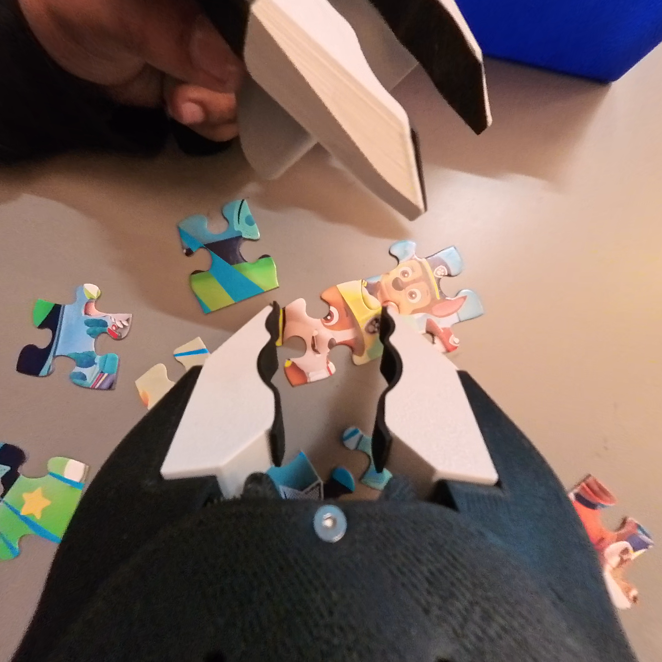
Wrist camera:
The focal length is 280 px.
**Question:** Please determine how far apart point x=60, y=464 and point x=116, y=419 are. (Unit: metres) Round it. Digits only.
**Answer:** 0.04

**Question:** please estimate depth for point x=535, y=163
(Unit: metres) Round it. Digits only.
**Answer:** 0.17

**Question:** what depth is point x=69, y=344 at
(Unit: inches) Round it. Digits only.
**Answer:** 6

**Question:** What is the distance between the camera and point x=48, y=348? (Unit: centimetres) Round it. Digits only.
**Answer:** 16

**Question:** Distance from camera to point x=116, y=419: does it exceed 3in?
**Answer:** Yes

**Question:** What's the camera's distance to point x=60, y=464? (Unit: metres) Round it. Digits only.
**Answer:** 0.15

